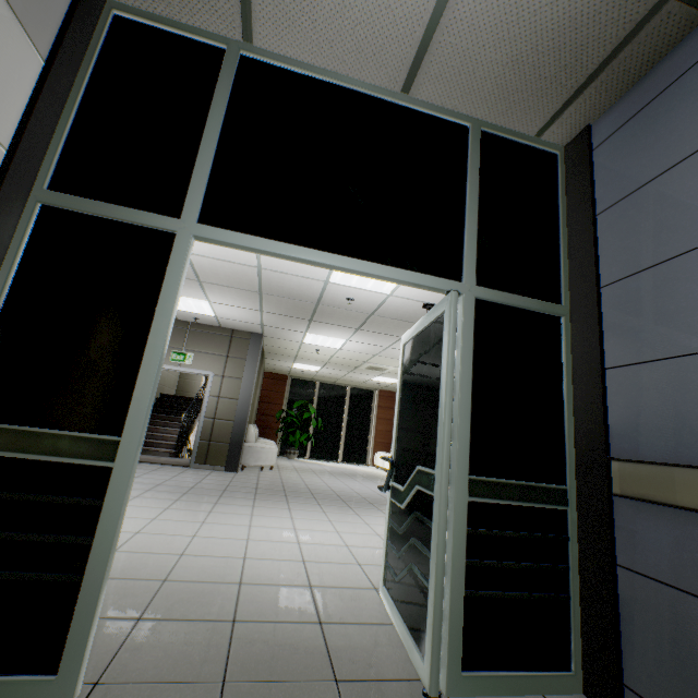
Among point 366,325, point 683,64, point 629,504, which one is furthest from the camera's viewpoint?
point 366,325

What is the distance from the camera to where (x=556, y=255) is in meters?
2.33

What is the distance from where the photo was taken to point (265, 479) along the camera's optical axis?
24.4 ft

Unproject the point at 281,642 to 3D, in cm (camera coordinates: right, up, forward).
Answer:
(-35, -155, 184)

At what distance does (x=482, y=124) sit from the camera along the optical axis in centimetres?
239

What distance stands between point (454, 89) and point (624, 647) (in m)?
3.14

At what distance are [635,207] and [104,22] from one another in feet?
10.2

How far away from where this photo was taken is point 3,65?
1.44 m

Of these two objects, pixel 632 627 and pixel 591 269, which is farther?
pixel 591 269

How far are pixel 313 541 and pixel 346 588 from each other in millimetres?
1096

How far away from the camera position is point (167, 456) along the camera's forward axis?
9156mm

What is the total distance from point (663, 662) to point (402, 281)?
204 cm

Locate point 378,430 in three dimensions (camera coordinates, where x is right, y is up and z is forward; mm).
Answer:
(1301, -3525, 15141)

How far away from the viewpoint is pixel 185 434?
9633 millimetres

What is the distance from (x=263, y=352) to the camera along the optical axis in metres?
10.8

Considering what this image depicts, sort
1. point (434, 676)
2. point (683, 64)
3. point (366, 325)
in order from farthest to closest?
point (366, 325), point (683, 64), point (434, 676)

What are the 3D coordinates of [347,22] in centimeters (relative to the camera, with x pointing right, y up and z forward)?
(-1, 180, 193)

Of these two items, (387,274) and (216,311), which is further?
(216,311)

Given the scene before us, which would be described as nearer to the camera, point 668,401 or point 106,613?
point 668,401

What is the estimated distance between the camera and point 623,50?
190cm

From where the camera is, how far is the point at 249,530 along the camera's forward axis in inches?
146

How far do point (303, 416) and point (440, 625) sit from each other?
12.0 metres

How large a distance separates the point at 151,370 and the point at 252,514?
3.45m
